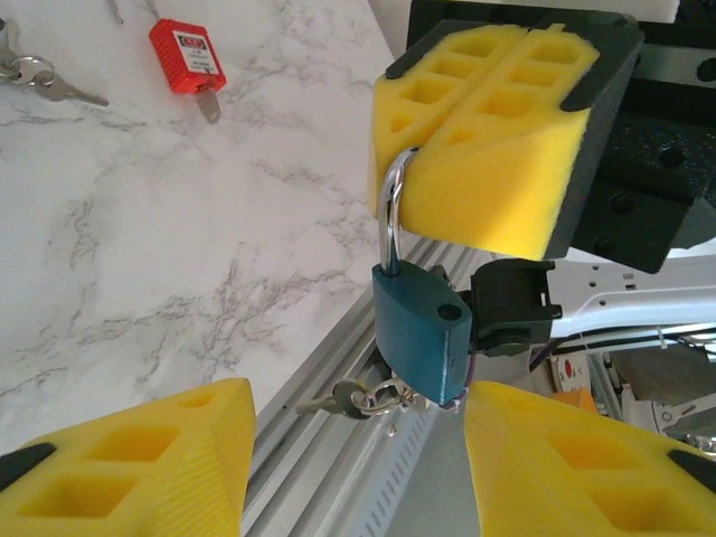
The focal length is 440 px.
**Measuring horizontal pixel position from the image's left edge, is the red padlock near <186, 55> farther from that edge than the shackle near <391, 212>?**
No

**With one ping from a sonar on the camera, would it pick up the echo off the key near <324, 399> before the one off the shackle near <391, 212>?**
No

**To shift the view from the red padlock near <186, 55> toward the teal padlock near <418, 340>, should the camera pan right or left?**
Right

